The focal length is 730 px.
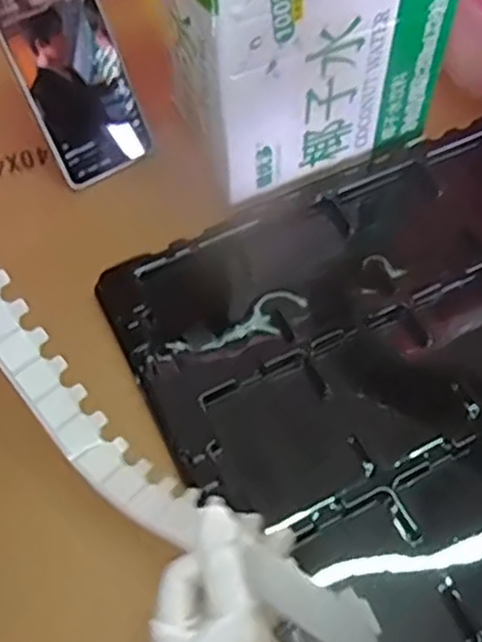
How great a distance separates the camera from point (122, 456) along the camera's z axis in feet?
1.430

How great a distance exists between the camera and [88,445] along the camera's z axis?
1.417 ft

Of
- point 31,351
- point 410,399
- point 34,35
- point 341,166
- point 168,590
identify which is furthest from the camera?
point 410,399

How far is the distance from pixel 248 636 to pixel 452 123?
477mm

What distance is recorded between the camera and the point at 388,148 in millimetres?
589

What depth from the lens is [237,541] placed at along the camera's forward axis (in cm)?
37.2

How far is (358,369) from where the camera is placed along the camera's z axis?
2.316ft

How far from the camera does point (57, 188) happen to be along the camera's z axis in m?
0.582

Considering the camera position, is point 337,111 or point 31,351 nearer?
point 31,351

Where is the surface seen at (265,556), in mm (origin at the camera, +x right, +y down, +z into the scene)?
(13, 119, 378)

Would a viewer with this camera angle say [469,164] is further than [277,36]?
Yes

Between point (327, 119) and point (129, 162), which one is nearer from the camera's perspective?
point (327, 119)

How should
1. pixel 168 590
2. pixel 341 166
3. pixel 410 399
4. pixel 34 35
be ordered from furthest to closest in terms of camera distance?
pixel 410 399 → pixel 341 166 → pixel 34 35 → pixel 168 590

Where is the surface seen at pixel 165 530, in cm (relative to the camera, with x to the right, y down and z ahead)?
(-4.0, 11.0, 39.5)

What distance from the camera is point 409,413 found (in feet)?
2.291

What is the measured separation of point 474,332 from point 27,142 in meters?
0.414

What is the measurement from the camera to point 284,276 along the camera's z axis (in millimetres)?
716

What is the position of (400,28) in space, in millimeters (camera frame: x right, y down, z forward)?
(109, -200, 483)

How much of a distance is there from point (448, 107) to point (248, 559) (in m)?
0.443

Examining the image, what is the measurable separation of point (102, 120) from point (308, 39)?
0.189 m

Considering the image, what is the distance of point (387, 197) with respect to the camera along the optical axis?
667 millimetres

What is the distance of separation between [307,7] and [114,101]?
0.633ft
